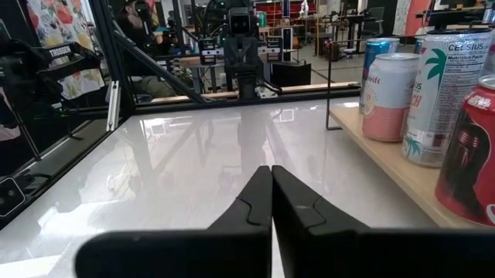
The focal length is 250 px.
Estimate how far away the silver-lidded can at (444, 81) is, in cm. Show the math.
Physical size ≈ 15.3 cm
Edge pixels: (418, 164), (461, 29)
Apparent size = √((461 − 418)² + (164 − 29)²) = 142 px
Depth = focal length × physical size ÷ apparent size = 250 × 15.3 ÷ 142 = 26.9 cm
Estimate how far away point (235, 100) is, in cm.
71.1
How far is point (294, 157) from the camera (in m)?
0.433
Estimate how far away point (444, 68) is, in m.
0.258
